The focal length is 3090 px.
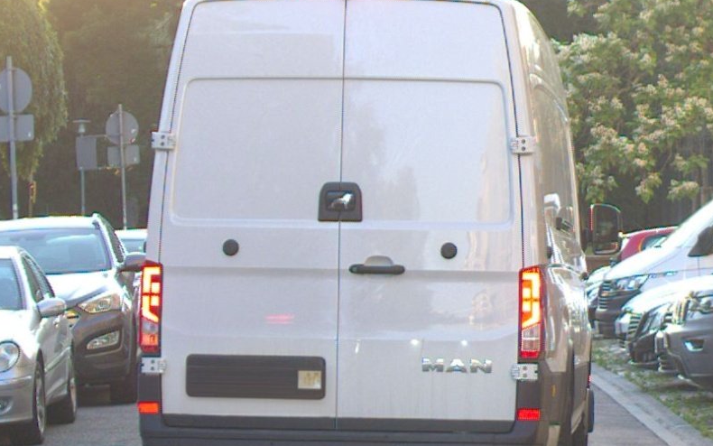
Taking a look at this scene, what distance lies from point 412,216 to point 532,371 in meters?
0.89

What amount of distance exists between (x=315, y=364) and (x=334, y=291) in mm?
340

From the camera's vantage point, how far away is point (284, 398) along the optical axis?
1421cm

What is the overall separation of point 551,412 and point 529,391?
141 millimetres

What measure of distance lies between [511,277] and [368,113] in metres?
1.00

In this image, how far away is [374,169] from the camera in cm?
1425

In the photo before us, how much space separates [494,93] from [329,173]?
2.76 feet

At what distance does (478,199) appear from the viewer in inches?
558

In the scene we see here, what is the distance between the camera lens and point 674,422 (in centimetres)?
2461

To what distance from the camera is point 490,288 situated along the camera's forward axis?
14.1 m

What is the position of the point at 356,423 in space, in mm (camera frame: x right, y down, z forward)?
(-3, 917, 14184)

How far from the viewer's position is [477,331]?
14087mm

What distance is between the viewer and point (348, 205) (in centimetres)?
1424

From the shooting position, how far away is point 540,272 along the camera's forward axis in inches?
558

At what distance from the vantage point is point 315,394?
14.2 metres

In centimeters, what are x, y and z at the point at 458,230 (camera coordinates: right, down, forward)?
(47, 4, 1419)

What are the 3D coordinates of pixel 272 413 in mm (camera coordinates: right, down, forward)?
(-387, 873, 14265)
